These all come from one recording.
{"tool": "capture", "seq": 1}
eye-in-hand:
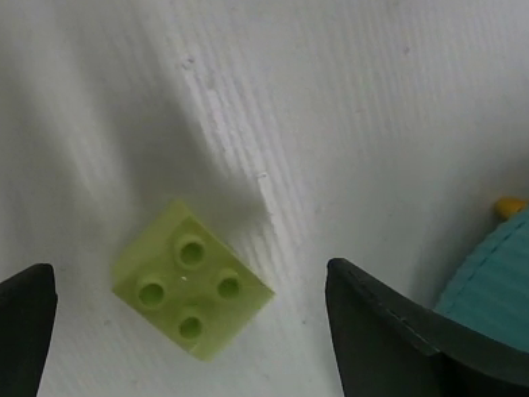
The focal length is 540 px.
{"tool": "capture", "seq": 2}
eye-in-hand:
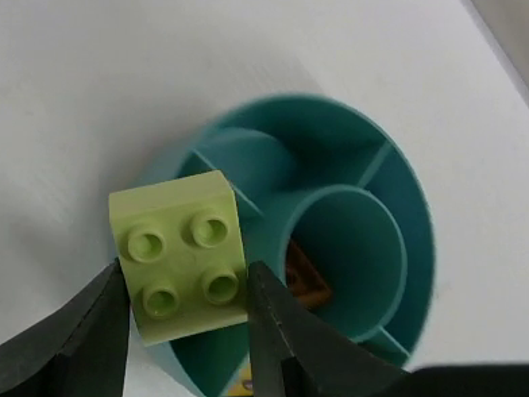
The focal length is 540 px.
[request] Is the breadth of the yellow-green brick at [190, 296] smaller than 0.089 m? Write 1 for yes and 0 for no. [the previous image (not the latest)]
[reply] 1
